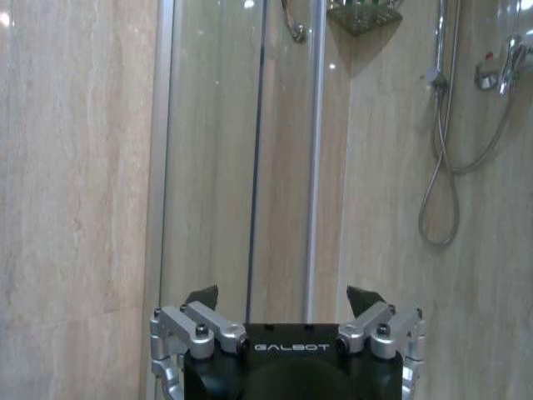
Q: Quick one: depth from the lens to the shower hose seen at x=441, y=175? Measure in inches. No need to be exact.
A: 37
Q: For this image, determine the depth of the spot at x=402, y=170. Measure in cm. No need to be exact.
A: 105
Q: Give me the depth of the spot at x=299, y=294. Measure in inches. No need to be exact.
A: 15
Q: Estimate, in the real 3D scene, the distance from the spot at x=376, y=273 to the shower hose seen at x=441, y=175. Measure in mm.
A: 367
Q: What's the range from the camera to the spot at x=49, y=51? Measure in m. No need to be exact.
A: 0.54
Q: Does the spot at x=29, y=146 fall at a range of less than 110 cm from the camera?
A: yes
